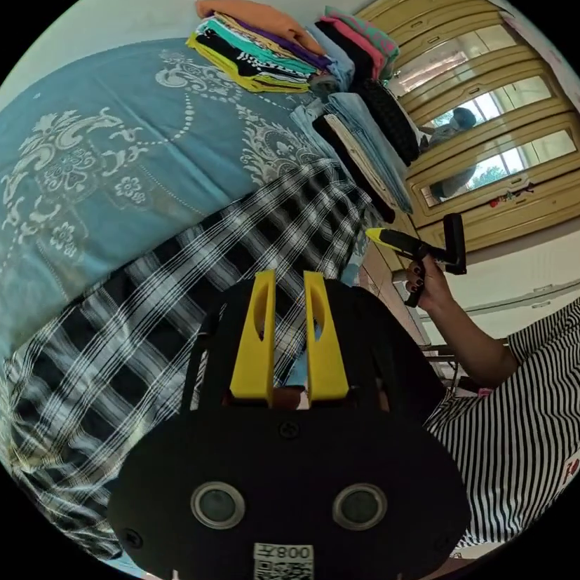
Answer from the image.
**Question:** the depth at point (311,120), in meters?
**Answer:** around 0.476 metres

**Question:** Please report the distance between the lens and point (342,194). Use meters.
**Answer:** around 0.530 metres

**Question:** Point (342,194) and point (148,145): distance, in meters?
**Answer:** around 0.506 metres

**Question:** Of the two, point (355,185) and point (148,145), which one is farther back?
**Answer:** point (355,185)

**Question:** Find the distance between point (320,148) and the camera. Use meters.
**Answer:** around 0.531 metres

